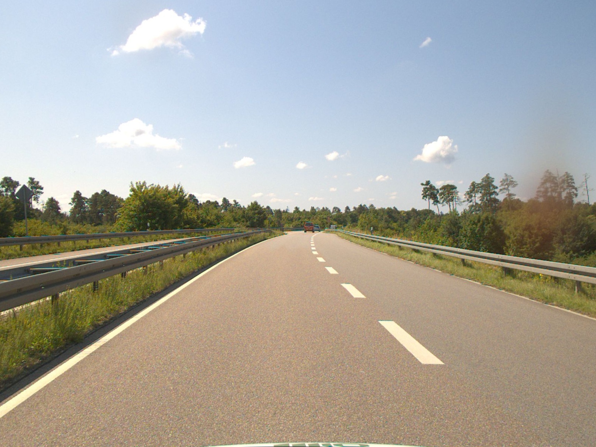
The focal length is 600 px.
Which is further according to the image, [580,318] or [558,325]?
[580,318]

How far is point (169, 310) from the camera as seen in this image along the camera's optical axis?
410 inches

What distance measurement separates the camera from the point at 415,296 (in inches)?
518

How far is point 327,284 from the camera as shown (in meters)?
15.5

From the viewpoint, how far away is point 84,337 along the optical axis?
7552mm

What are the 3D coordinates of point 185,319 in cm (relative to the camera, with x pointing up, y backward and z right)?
(-144, -953, -179)

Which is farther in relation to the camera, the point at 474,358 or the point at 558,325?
the point at 558,325

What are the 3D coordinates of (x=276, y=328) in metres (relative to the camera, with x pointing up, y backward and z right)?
(-1.47, -8.82, -0.32)

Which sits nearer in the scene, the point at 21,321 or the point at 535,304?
the point at 21,321

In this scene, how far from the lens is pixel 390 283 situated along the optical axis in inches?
631

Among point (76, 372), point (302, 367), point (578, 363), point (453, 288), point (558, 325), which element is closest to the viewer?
point (76, 372)

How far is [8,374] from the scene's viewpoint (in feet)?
18.5

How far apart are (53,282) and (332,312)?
4.77m

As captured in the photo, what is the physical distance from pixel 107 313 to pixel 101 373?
355cm

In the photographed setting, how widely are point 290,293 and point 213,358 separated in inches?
257

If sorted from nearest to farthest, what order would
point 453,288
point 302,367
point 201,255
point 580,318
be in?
point 302,367
point 580,318
point 453,288
point 201,255

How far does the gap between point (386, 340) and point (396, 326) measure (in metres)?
1.16

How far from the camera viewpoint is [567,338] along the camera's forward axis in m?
8.57

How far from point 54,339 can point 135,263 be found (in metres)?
5.25

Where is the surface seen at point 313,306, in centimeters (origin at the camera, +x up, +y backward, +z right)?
(-148, -1126, 29)

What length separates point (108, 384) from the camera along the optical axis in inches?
219

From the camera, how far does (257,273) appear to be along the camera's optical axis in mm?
18735

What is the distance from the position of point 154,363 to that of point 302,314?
398cm
